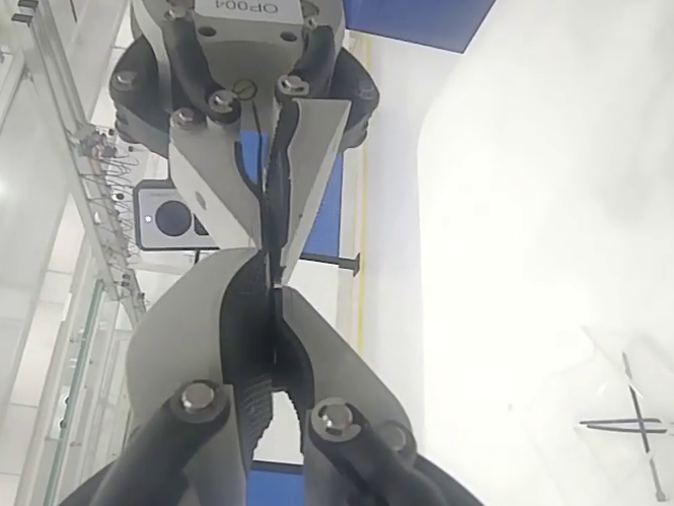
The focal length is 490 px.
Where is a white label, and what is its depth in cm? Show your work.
Position in the image: (217, 2)
Opposite edges: (196, 1), (301, 9)
Apparent span = sqrt((301 - 196)**2 + (9 - 1)**2) = 105 px
Physical span ~ 3.6 cm
Depth = focal length * physical span / apparent span = 490 * 3.6 / 105 = 16.8 cm
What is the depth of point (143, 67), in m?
0.157
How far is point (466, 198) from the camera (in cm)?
57.5
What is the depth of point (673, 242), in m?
0.295
